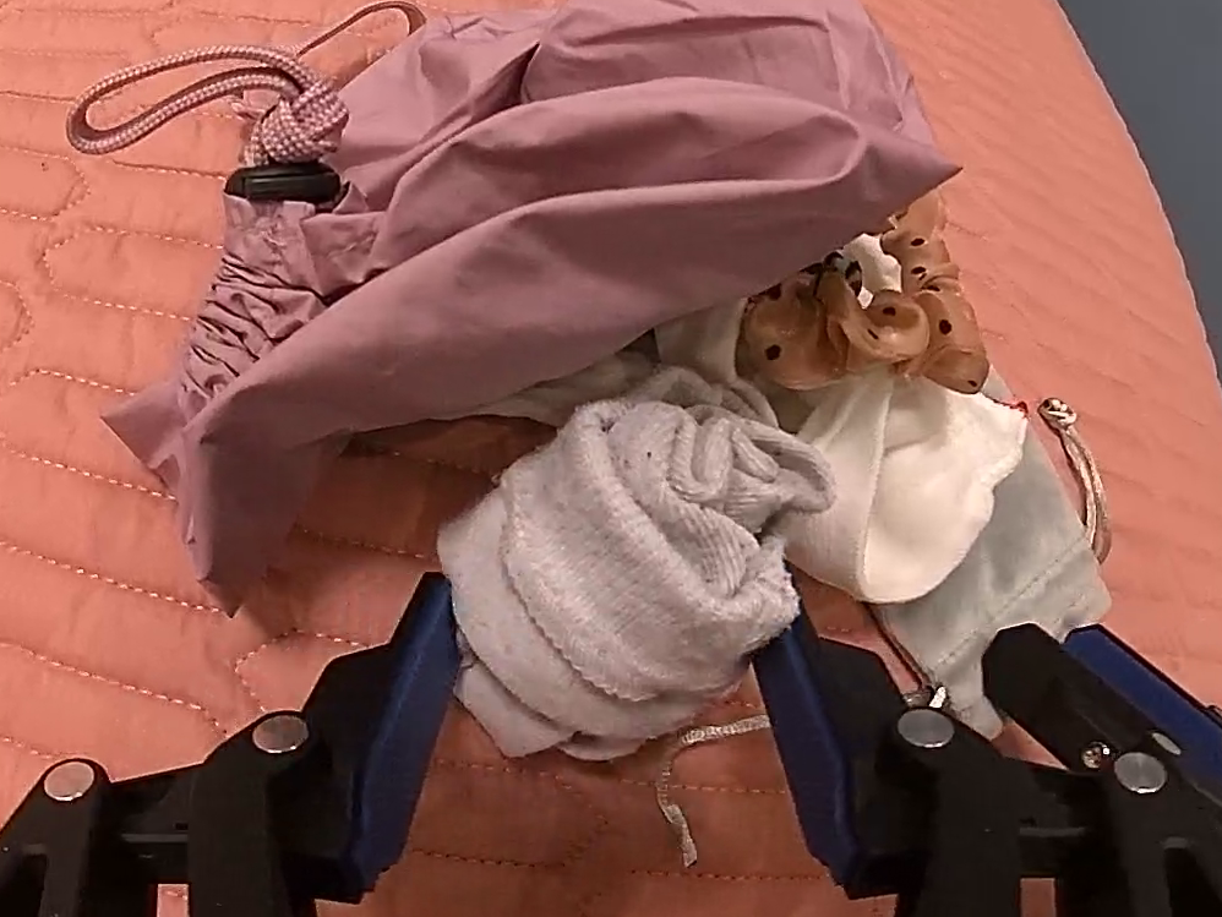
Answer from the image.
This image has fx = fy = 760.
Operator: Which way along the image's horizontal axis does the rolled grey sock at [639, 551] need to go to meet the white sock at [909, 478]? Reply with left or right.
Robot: Right.
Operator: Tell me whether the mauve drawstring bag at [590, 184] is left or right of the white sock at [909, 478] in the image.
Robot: Left.
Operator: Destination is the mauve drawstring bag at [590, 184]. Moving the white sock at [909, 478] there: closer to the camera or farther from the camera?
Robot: Closer.
